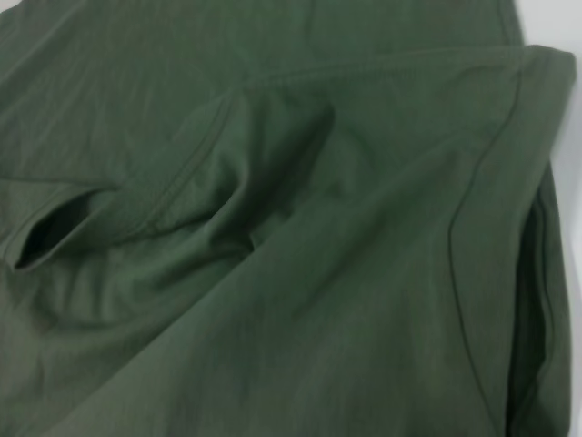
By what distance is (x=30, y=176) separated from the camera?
41.3 centimetres

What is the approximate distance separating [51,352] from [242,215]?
0.441 feet

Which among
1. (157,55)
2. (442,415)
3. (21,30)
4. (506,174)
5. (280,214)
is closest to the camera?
(442,415)

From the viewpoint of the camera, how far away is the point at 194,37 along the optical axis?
403 mm

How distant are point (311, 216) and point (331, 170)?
2.9 cm

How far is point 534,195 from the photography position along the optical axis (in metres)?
0.25

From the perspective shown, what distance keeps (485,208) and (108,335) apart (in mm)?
210

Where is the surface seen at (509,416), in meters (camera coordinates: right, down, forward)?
(0.082, 0.075, 0.214)

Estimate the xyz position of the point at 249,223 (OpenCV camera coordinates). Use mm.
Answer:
(-26, 2, 307)

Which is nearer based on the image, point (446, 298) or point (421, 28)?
point (446, 298)

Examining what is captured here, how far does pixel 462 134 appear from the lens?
276mm

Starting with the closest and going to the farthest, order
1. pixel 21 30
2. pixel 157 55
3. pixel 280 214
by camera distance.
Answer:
pixel 280 214 < pixel 157 55 < pixel 21 30

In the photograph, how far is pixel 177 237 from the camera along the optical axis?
32.4cm

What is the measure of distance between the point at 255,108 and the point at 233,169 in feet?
0.14

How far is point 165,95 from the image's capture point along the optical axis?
38.8 centimetres

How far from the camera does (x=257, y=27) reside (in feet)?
1.24

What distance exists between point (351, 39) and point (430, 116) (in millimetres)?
79

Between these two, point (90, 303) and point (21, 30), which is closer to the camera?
point (90, 303)

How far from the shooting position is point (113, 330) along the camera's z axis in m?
0.31

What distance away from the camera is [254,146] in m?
0.32

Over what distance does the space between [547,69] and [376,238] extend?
0.386 ft

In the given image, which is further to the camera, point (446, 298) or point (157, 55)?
point (157, 55)

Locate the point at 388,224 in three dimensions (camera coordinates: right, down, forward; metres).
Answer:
(0.045, 0.002, 0.268)
